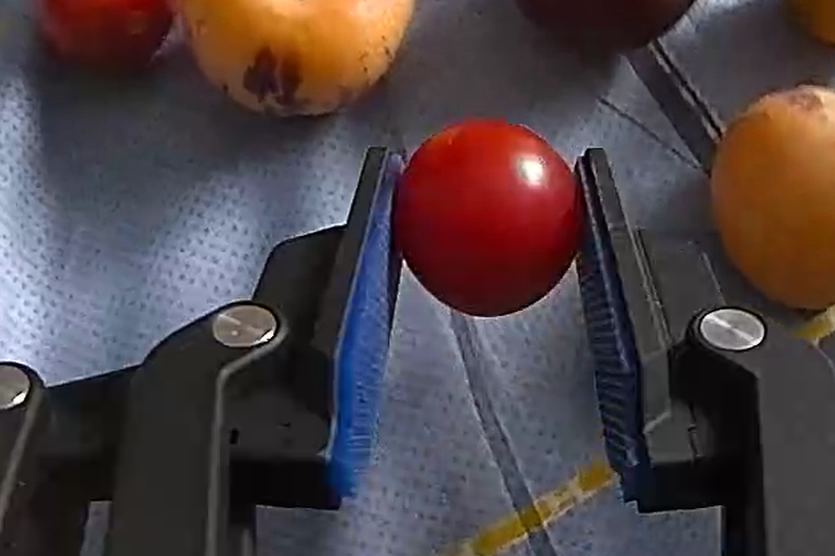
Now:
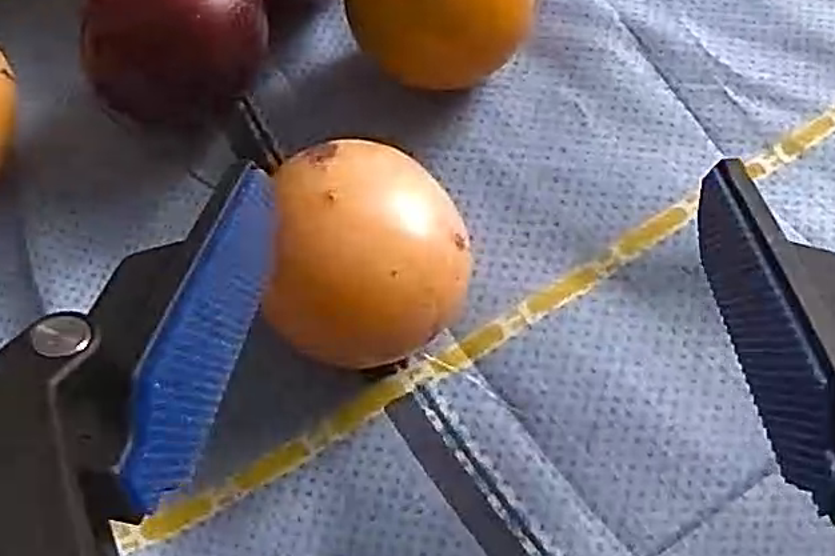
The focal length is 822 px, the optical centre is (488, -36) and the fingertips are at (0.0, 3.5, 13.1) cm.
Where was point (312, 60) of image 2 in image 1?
[710, 2]
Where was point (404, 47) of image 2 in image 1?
[830, 4]
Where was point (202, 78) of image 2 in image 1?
[647, 4]
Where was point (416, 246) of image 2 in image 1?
out of view
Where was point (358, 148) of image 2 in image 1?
[832, 98]
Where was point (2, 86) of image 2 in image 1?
out of view
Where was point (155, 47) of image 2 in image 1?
out of view
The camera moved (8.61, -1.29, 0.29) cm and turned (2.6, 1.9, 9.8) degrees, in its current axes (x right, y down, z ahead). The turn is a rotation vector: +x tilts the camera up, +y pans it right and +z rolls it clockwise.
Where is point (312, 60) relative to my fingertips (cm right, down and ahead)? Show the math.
In image 1: (710, 2)
Lens distortion: small
Corrected for the turn = (710, 2) rotated by (-2.6, -1.9, -9.8) degrees = (688, 3)
Disparity in x = 688 - 312 = 376 px
Pixels from centre = 688 - 488 = 200 px
Depth = (focal length * move right - pixels from centre * move ahead) / disparity = (822 * 8.61 - 200 * 0.29) / 376 = (7077.42 - 58) / 376 = 7019.42 / 376 = 18.7 cm
Right of the camera = (x - centre x) * depth / focal length = (312 - 488) * 18.7 / 822 = -4.0 cm
Down from the camera = (y - centre y) * depth / focal length = (60 - (-36)) * 18.7 / 822 = 2.2 cm
Offset = (right, down, depth) - fingertips = (-4.0, 2.2, 18.7) - (0.0, 3.5, 13.1) = (-4.0, -1.3, 5.6) cm
Would closing now pinch that exact spot? no
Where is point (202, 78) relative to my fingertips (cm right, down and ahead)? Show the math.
In image 1: (647, 4)
Lens distortion: small
Corrected for the turn = (647, 4) rotated by (-2.6, -1.9, -9.8) degrees = (627, 16)
Disparity in x = 627 - 202 = 425 px
Pixels from centre = 627 - 488 = 139 px
Depth = (focal length * move right - pixels from centre * move ahead) / disparity = (822 * 8.61 - 139 * 0.29) / 425 = (7077.42 - 40.31) / 425 = 7037.11 / 425 = 16.6 cm
Right of the camera: about -6.1 cm
Down from the camera: about 2.4 cm
Offset = (right, down, depth) - fingertips = (-6.1, 2.4, 16.6) - (0.0, 3.5, 13.1) = (-6.1, -1.1, 3.5) cm
Would closing now pinch that exact spot? no
